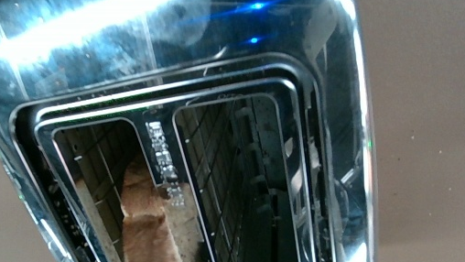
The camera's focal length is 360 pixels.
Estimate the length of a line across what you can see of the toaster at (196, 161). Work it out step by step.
Real size ≈ 15.0 cm
Edges: (2, 161), (373, 161)
Apparent size = 373 − 2 = 371 px
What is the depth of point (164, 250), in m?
0.130
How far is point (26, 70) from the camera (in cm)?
12.5
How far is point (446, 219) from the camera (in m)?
0.328
